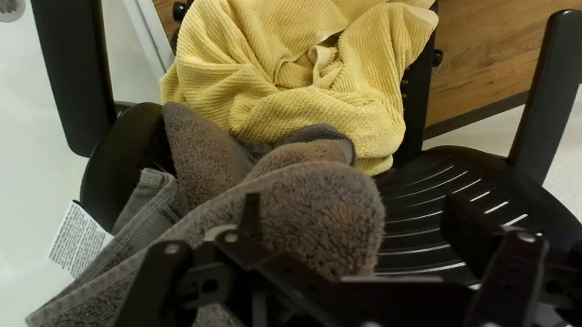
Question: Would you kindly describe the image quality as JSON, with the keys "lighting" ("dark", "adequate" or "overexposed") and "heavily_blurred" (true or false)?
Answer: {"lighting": "adequate", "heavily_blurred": false}

Question: The grey-brown towel located at [318, 205] to pixel [142, 298], how far (mm)? Roughly is fine. Answer in JSON.
Answer: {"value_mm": 92}

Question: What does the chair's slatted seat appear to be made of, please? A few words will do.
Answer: Black plastic, it appears

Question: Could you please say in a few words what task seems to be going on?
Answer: Picking up or placing towels

Question: Which is farther from the spot the photo was taken from, pixel [509, 226] or pixel [182, 177]? Answer in JSON.
Answer: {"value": "pixel [509, 226]"}

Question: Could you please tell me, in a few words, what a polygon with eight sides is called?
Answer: An octagon

